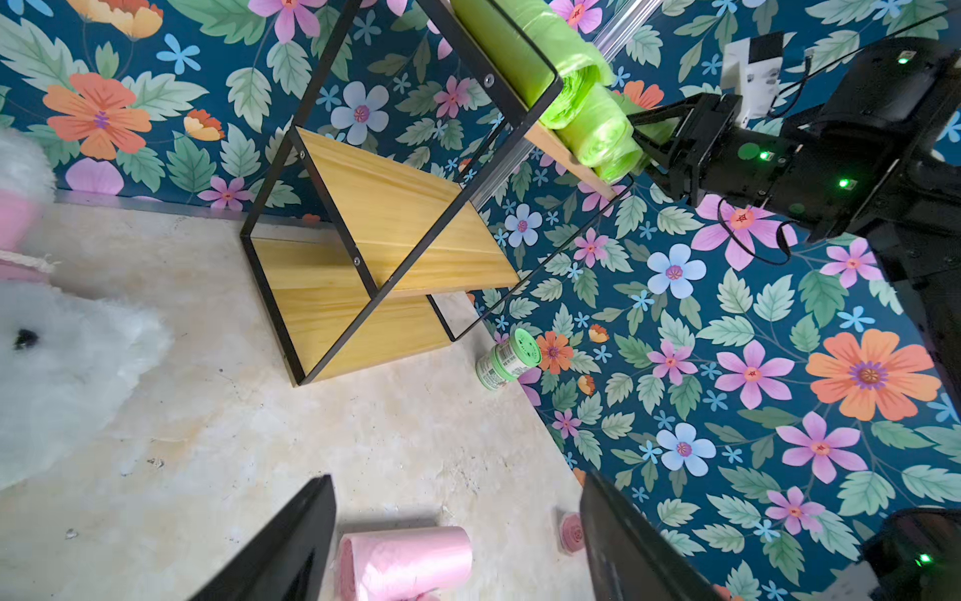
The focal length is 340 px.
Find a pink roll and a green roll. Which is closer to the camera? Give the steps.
Pink roll: at (395, 564), depth ≈ 30.6 cm
Green roll: at (592, 136), depth ≈ 26.7 cm
Compare the depths: 26.7 < 30.6
Closer to the camera: green roll
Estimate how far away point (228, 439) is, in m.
0.31
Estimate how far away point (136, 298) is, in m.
0.33
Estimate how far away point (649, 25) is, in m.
0.59
